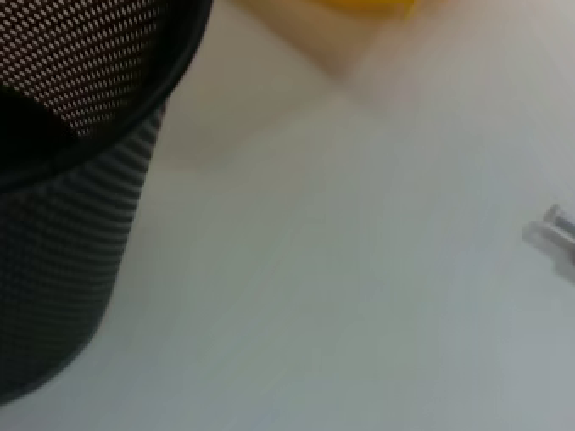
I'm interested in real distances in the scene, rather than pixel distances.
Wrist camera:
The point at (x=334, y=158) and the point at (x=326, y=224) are 0.020 meters apart.
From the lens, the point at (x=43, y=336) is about 0.192 meters away.
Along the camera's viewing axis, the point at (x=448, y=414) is 0.244 meters out.
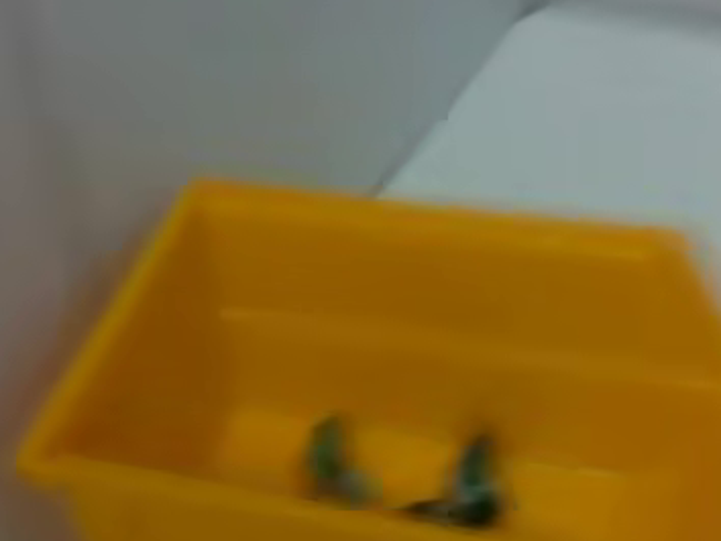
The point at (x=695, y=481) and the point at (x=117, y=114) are 0.253 meters apart.
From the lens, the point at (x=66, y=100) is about 0.405 meters away.
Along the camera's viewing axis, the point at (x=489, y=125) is 0.684 meters out.
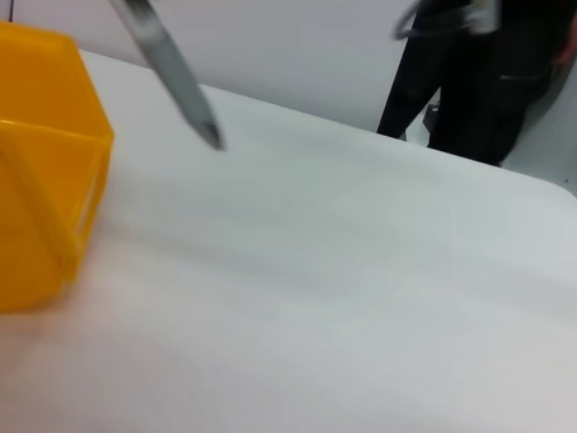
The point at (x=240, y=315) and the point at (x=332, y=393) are 0.076 meters apart.
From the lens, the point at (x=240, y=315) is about 0.474 meters away.
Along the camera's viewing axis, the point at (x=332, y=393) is 0.434 meters out.
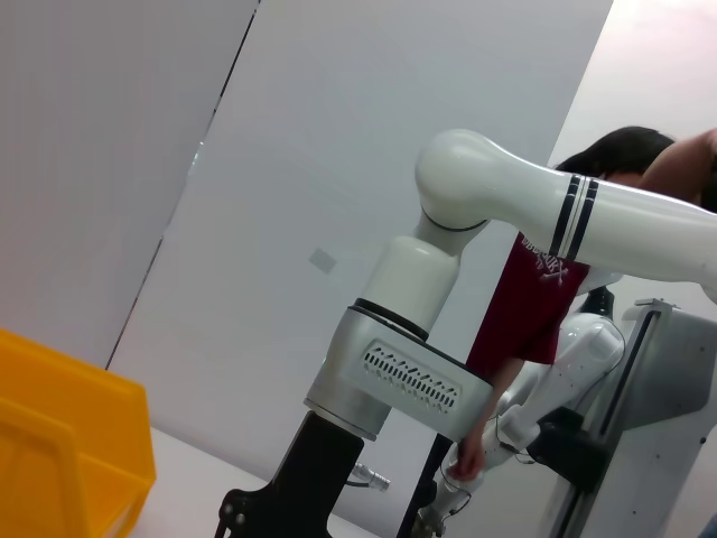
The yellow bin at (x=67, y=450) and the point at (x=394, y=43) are 0.648 meters apart.
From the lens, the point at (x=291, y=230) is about 0.837 meters away.
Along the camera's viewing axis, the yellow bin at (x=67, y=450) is 0.372 meters out.
